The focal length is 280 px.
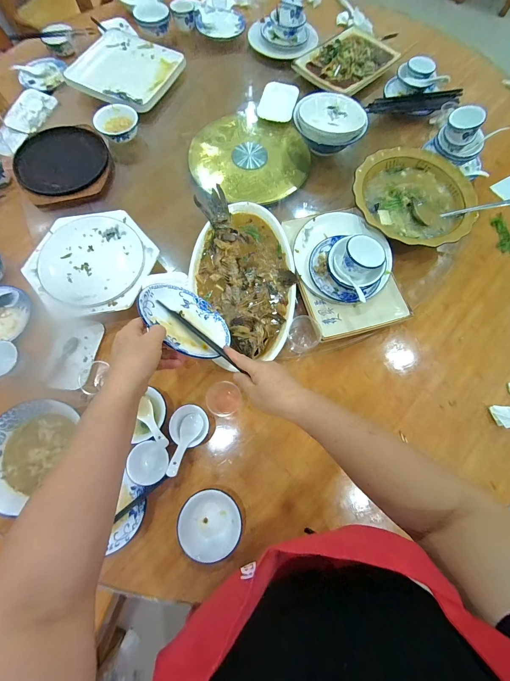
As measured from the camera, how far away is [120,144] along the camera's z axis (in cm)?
75.8

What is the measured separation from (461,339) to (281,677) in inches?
25.67

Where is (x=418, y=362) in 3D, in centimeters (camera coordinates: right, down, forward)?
(35.8, 4.9, 61.7)

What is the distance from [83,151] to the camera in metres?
0.723

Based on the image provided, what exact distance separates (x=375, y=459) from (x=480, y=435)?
39.9 centimetres

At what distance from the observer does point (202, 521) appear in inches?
20.39

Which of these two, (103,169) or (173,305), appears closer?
(173,305)

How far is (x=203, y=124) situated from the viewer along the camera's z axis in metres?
0.808

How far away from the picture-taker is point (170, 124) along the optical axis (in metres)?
0.796

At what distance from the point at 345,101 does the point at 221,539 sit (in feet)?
3.260

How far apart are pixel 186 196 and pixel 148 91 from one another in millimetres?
313

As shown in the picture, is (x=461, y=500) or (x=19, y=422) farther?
(x=19, y=422)

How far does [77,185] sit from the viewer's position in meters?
0.694

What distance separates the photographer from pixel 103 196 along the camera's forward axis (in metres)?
0.701

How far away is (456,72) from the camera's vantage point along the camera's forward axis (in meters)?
0.883

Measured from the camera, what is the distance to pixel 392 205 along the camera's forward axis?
652 mm

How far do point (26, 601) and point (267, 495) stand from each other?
395 millimetres

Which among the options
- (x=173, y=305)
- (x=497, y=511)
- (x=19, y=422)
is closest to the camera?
(x=497, y=511)

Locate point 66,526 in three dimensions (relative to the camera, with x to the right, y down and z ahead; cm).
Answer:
(-16.7, 16.4, 24.9)

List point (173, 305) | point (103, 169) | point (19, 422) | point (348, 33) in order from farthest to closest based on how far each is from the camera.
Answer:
point (348, 33)
point (103, 169)
point (19, 422)
point (173, 305)

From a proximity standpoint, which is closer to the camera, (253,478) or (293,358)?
(253,478)

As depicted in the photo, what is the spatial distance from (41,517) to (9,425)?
39.8cm

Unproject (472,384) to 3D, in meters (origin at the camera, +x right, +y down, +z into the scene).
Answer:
(0.466, 0.095, 0.601)
